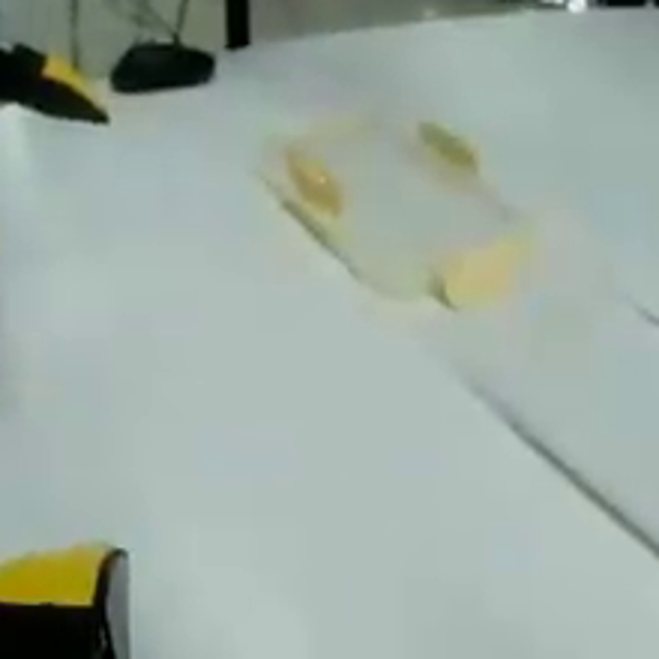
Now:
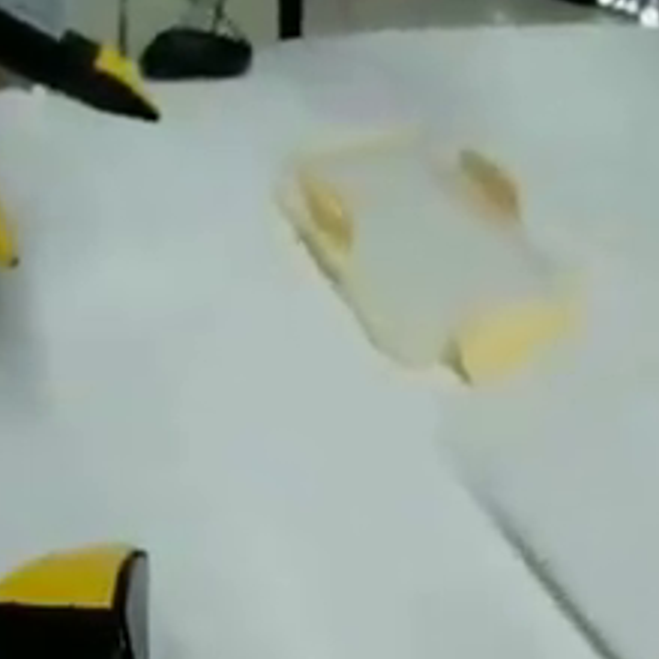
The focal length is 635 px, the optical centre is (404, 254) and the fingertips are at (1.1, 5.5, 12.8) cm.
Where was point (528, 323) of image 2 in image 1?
[502, 260]
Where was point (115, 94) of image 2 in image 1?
[67, 101]
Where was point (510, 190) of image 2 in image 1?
[468, 154]
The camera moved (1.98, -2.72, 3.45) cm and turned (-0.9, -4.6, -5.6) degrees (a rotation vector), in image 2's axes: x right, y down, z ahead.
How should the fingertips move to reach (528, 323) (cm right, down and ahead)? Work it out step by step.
In image 1: (502, 260)
Lens distortion: small
Corrected for the turn = (502, 260) rotated by (0.9, 4.6, 5.6) degrees = (554, 262)
Parallax in y = 262 - 323 = -61 px
Pixels from centre = 262 - 254 = 8 px
Depth = (focal length · move down - pixels from centre · move ahead) / parallax = (635 · (-2.72) - 8 · 3.45) / (-61) = (-1727.2 - 27.6) / (-61) = -1754.8 / (-61) = 28.8 cm
Right of the camera = (x - centre x) · depth / focal length = (528 - 404) · 28.8 / 635 = 5.6 cm
Down from the camera = (y - centre y) · depth / focal length = (323 - 254) · 28.8 / 635 = 3.1 cm
Offset = (right, down, depth) - fingertips = (5.6, 3.1, 28.8) - (1.1, 5.5, 12.8) = (4.5, -2.4, 16.0) cm
Would the fingertips close on that exact spot? no
